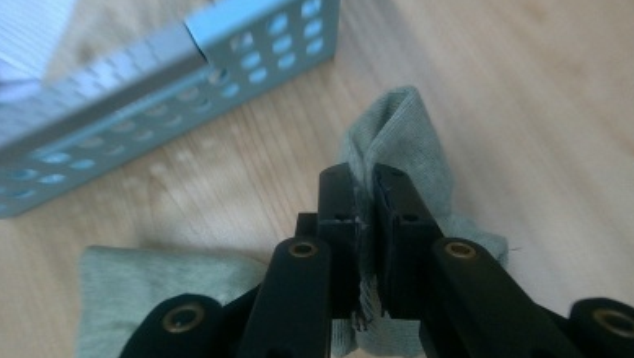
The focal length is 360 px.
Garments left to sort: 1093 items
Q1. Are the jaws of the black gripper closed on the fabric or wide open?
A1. Closed on the fabric

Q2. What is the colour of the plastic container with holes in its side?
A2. Blue and grey

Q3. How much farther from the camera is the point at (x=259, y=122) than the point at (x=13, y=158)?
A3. 0.08 m.

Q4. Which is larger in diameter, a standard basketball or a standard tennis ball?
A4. A standard basketball

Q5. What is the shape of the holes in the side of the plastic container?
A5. Rounded ovals

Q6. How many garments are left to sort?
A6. There are 1093 items left to sort.

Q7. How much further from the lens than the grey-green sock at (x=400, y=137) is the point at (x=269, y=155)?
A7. 0.06 m.

